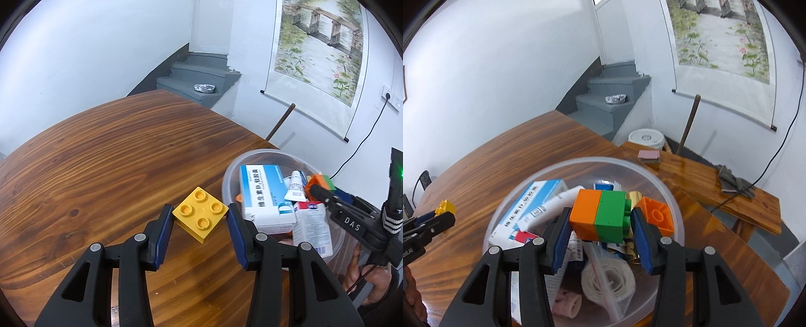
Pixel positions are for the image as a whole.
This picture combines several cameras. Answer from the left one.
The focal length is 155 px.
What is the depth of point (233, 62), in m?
1.227
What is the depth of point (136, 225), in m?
0.186
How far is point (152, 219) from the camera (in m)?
0.197
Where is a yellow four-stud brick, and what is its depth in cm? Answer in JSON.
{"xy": [198, 218], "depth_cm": 10.3}
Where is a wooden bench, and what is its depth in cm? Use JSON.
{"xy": [100, 164], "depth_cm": 26.9}
